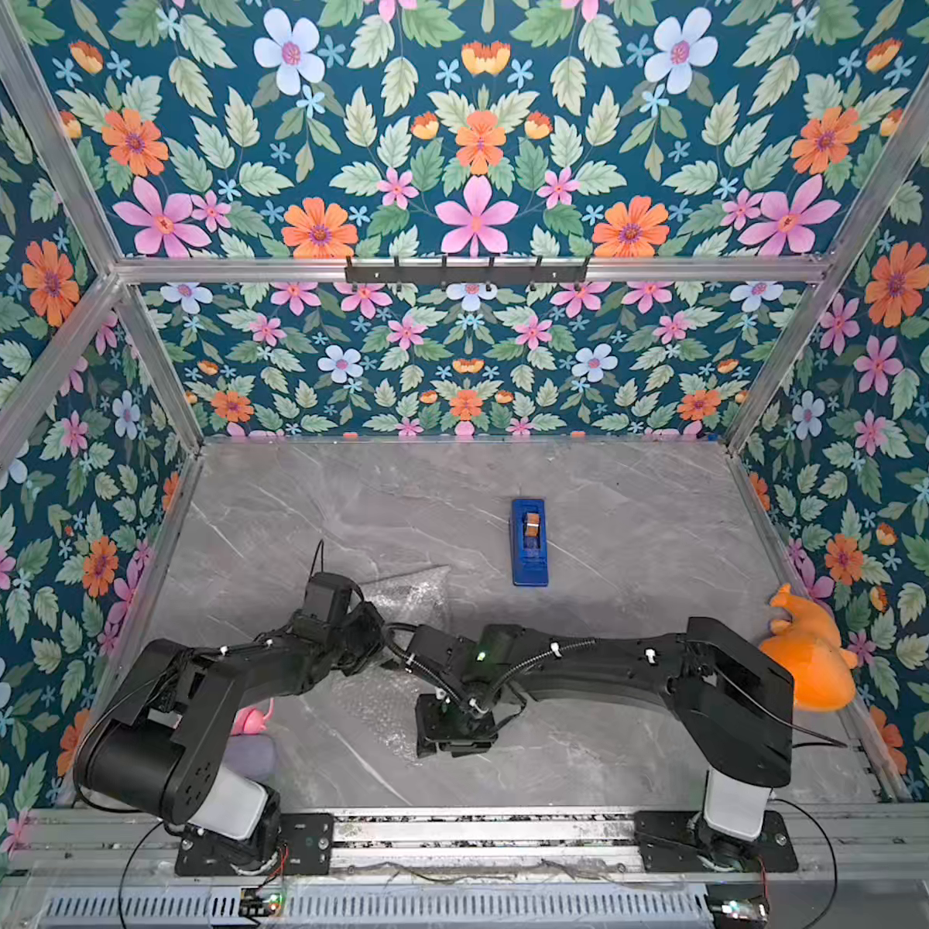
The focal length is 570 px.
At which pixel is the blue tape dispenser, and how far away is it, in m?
(528, 515), 1.011 m
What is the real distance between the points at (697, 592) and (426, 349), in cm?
67.0
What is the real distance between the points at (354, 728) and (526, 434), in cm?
70.5
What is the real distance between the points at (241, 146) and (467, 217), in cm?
34.5
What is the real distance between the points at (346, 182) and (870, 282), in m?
0.830
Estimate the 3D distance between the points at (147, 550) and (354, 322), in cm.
59.2
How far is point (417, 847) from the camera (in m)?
0.763
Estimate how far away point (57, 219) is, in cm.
84.2
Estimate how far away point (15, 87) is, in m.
0.737
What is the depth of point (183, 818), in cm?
45.4
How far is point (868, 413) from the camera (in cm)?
90.1
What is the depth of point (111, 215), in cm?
89.4
